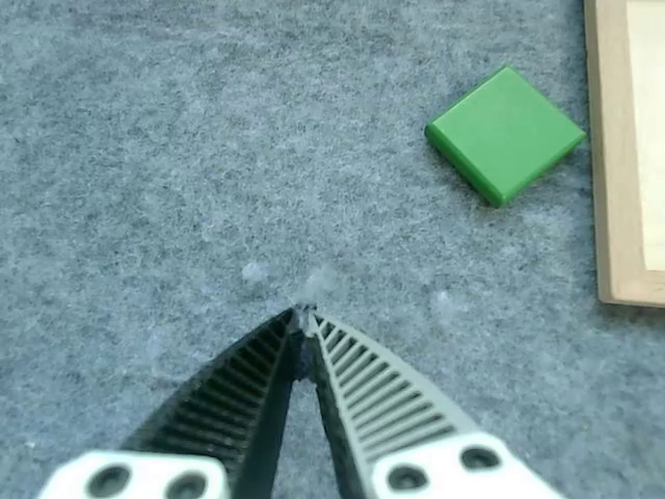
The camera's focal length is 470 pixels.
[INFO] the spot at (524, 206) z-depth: 15.0 cm
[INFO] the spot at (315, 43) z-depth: 17.2 cm
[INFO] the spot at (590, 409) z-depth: 13.4 cm
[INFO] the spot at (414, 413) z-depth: 8.8 cm
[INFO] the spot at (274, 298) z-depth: 15.1 cm
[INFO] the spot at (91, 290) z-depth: 15.8 cm
